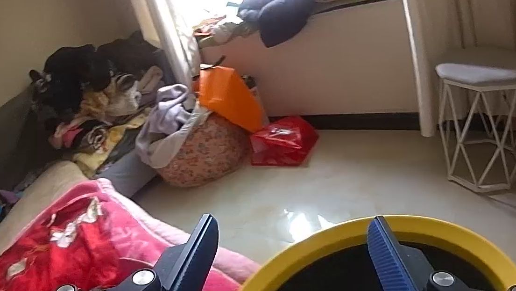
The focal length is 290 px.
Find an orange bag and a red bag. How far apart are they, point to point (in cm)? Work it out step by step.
Orange bag: pixel (223, 92), depth: about 145.7 cm
Red bag: pixel (286, 141), depth: about 145.9 cm
Gap in the image plane: about 41.6 cm
Depth gap = 145.9 - 145.7 = 0.2 cm
Distance = sqrt(gap in the image plane^2 + depth gap^2) = sqrt(41.6^2 + 0.2^2) = 41.6 cm
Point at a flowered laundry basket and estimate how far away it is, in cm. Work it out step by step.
Pixel: (215, 149)
Opposite edges: (178, 187), (238, 126)
Size in pixels = sqrt((238 - 178)^2 + (187 - 126)^2) = 86 px
Physical size: about 48.6 cm
Distance = focal length * physical size / size in pixels = 290 * 48.6 / 86 = 163.9 cm
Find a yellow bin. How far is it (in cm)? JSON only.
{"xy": [353, 284], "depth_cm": 28.9}
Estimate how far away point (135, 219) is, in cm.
47.6
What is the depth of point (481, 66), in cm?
70.5
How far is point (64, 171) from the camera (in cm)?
114.7
